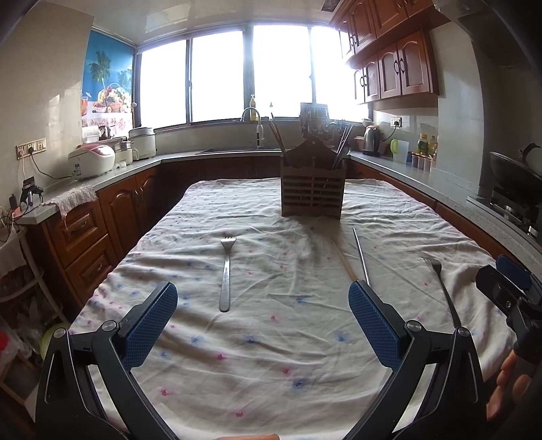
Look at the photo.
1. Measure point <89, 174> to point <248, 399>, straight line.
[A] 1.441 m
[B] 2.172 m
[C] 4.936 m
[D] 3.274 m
[A]
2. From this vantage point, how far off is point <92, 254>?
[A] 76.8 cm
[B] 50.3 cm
[A]
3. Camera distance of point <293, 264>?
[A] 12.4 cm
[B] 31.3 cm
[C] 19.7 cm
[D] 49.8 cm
[B]
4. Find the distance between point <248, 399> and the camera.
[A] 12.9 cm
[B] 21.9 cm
[A]
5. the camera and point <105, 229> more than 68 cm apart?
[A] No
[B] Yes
[B]
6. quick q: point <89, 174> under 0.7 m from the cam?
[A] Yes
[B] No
[B]
